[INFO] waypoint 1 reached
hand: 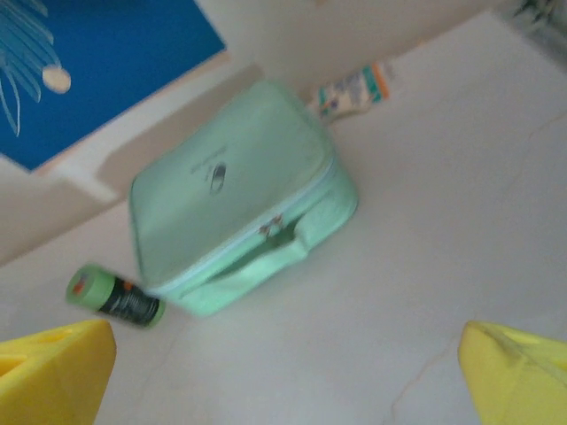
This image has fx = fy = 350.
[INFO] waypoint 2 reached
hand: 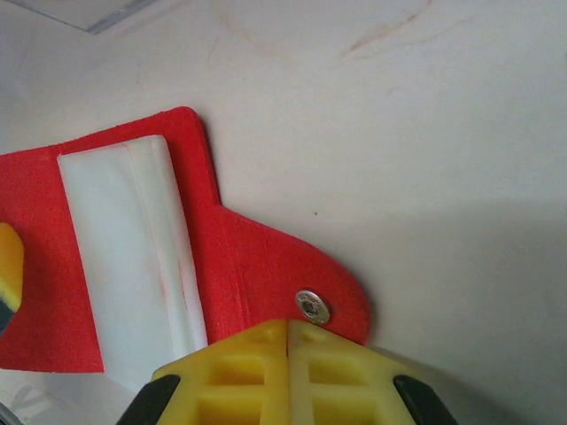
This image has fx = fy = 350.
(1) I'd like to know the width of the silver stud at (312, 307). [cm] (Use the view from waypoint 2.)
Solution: 1.0
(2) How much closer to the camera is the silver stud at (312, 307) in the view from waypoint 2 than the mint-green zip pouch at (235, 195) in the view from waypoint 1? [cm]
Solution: 28.6
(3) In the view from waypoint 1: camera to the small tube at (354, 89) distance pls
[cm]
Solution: 48.9
